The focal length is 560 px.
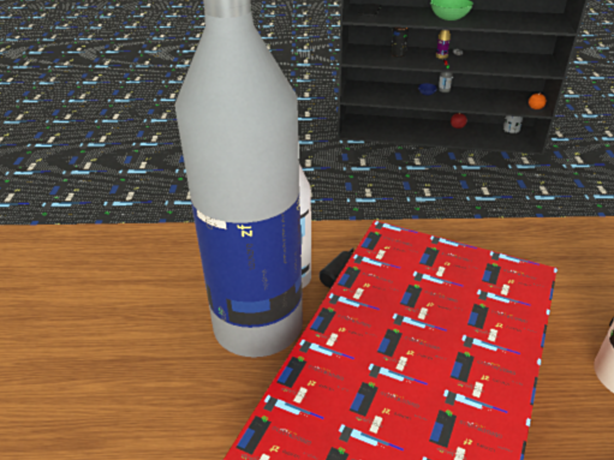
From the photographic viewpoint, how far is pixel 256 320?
1.581ft

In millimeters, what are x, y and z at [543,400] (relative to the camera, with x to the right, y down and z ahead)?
(203, 147, 470)

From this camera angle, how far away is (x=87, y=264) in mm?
619

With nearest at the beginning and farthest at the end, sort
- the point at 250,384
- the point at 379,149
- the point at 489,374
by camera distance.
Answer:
the point at 489,374
the point at 250,384
the point at 379,149

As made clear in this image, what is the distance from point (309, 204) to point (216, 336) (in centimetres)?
15.3

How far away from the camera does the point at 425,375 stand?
0.430 m

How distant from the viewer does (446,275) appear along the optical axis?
52.1cm

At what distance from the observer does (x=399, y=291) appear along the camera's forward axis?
1.658 ft

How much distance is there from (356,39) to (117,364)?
88.48 inches

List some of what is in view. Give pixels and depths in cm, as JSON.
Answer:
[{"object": "box", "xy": [403, 393], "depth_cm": 41.7}, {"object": "bottle", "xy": [243, 177], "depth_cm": 39.3}]

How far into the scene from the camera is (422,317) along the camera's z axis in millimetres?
479

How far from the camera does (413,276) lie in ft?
1.708

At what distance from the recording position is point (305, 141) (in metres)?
2.518

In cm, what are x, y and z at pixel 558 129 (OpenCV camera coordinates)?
(117.8, -47.3, 258.8)

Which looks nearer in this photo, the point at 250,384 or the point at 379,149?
the point at 250,384

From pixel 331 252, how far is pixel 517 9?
2.098 meters

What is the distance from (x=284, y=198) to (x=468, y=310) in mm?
196
